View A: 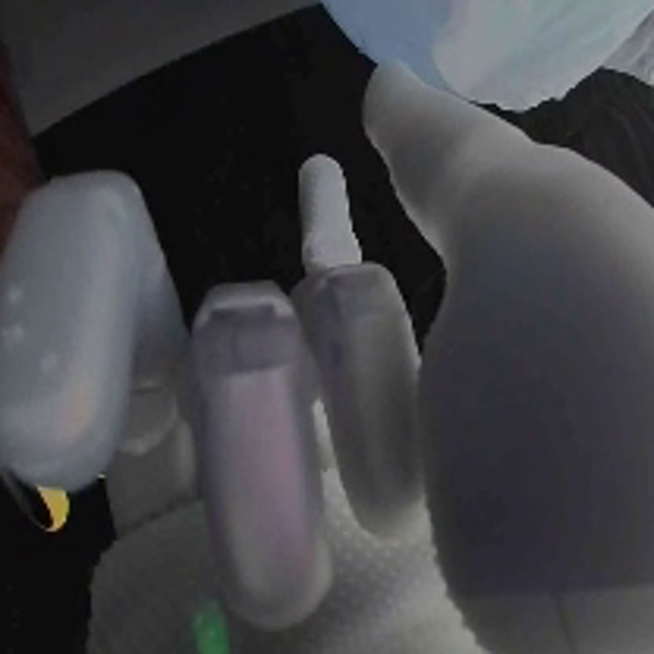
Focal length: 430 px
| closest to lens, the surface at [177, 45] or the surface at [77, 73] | The surface at [77, 73] |
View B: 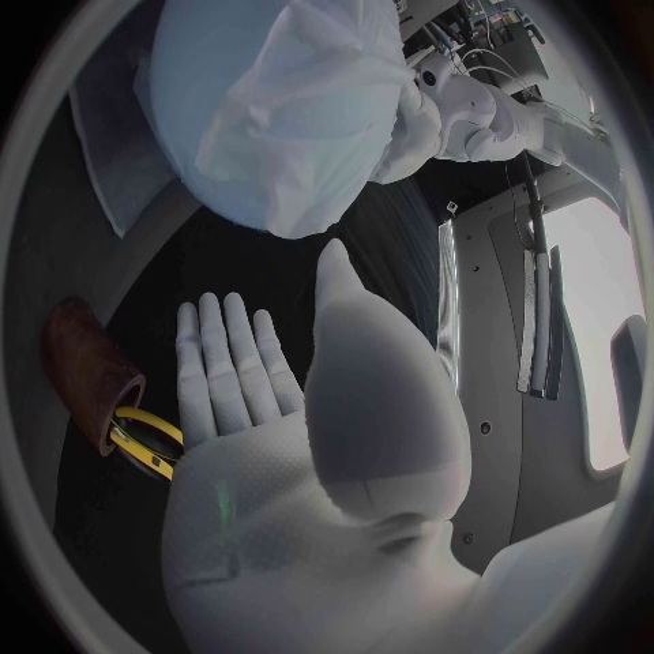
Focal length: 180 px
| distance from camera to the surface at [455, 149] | 0.179 m |
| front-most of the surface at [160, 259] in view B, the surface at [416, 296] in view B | The surface at [160, 259] in view B |
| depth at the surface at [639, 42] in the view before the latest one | 0.188 m |
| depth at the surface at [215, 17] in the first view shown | 0.284 m |
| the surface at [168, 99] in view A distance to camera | 0.316 m |
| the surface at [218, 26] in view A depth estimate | 0.296 m |
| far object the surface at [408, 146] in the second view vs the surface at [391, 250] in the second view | The surface at [391, 250] in the second view |
